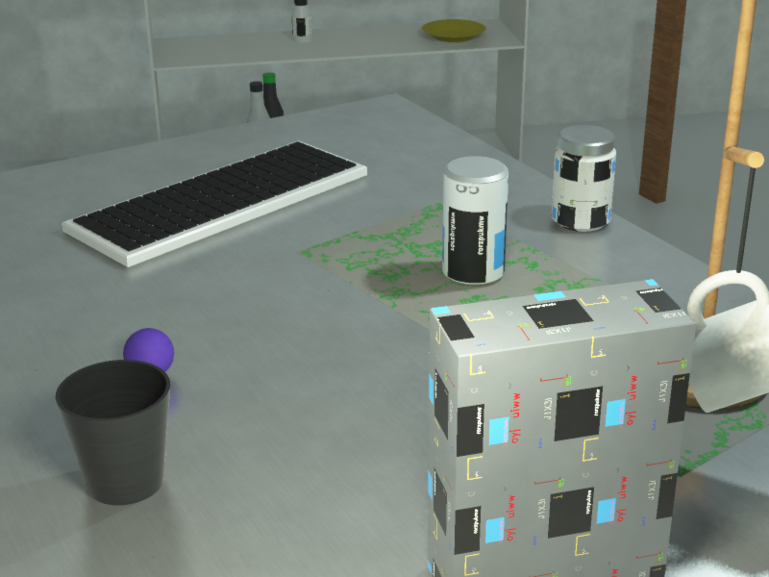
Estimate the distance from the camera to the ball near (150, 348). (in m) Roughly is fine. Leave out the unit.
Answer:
1.1
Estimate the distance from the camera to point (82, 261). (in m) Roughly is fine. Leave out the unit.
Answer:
1.3
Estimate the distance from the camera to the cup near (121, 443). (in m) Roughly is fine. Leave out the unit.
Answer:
0.9
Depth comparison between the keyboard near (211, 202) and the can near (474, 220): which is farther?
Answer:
keyboard
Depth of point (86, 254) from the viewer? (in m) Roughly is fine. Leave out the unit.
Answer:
1.4
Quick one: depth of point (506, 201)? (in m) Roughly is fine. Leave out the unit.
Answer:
1.3
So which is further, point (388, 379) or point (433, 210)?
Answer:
point (433, 210)
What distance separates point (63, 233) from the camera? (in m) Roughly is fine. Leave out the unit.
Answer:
1.4
